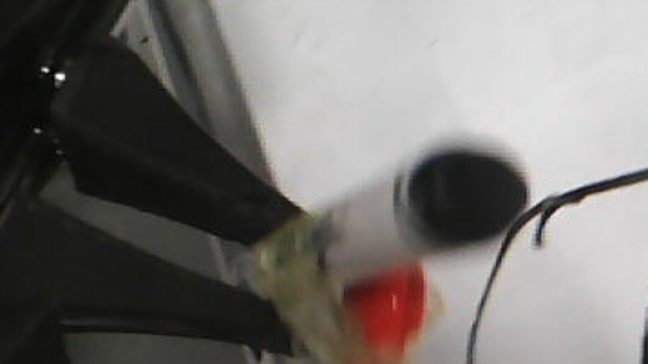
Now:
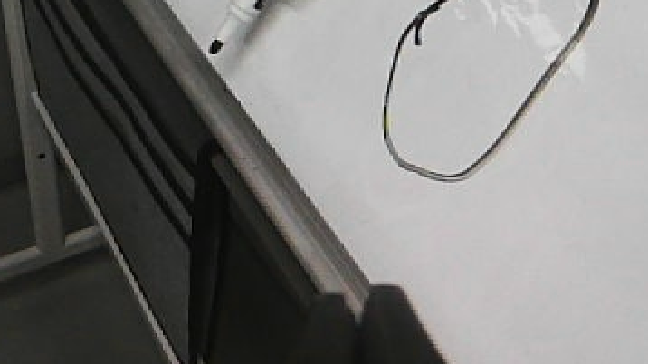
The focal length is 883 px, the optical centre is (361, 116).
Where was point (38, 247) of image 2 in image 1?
hidden
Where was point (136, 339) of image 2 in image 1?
hidden
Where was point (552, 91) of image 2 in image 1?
out of view
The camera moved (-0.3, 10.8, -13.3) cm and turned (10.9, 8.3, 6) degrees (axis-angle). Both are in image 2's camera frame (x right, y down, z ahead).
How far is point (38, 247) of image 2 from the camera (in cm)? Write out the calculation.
Same point in image 1: hidden, so can't triangulate
Estimated depth ≈ 131.3 cm
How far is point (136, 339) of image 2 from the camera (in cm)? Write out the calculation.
Same point in image 1: hidden, so can't triangulate
Estimated depth ≈ 130.1 cm
